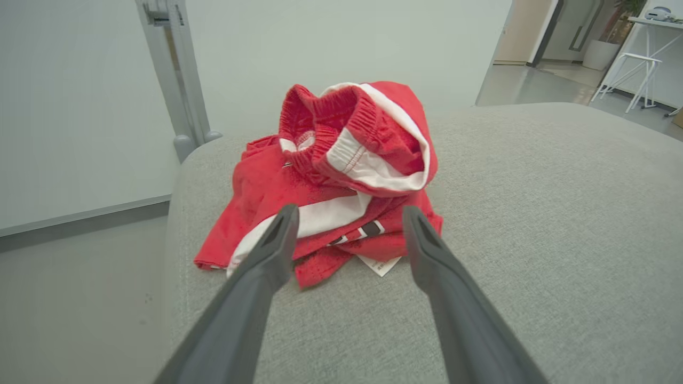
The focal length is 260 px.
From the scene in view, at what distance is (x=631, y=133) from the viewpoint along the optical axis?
1.790ft

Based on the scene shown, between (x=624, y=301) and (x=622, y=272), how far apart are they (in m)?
0.04

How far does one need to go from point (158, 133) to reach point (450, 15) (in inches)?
34.04

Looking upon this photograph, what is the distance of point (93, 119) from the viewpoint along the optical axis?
1.742 ft

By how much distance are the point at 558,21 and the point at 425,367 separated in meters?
4.78

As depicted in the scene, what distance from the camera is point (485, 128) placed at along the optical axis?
1.556ft

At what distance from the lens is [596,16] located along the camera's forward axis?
11.315 ft

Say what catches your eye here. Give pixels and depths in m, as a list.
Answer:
- clothing [342, 175]: 0.172 m
- seat [533, 213]: 0.289 m

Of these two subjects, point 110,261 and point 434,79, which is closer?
point 110,261

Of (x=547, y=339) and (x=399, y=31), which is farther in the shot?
(x=399, y=31)

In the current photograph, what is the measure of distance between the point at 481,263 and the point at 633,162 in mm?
436

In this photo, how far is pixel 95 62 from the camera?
482 millimetres

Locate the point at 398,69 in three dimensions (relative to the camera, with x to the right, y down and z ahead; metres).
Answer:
(0.175, -0.372, 0.793)

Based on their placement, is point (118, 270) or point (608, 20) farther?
point (608, 20)

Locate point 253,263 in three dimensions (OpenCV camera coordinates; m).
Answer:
(-0.026, 0.022, 0.079)

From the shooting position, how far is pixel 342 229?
196 millimetres

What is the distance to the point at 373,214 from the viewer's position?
19.5 centimetres

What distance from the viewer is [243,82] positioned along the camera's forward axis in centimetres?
62.5
